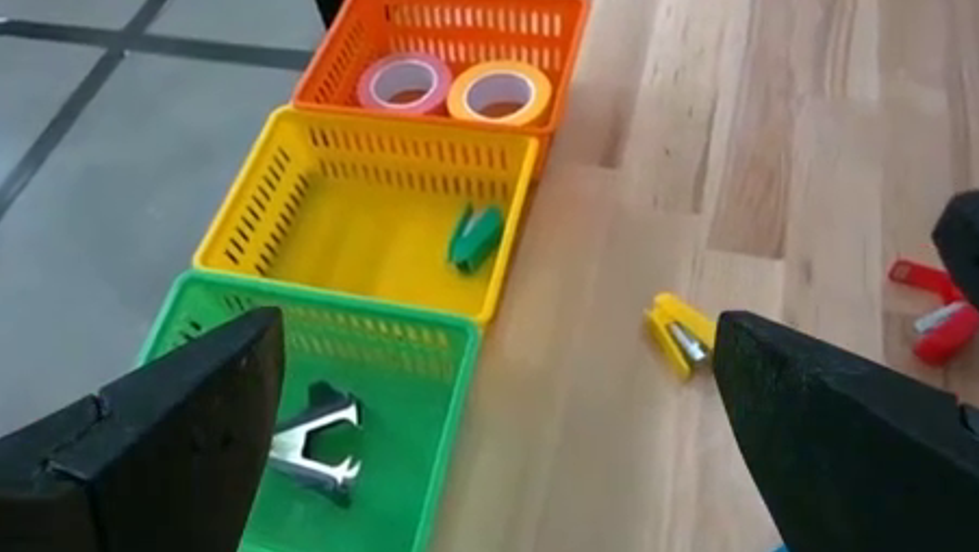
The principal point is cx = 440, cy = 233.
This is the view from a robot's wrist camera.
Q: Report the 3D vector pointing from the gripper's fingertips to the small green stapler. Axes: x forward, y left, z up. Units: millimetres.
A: (268, -11, 17)
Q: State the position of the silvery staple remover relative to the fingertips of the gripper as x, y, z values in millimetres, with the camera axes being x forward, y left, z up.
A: (216, 78, -80)
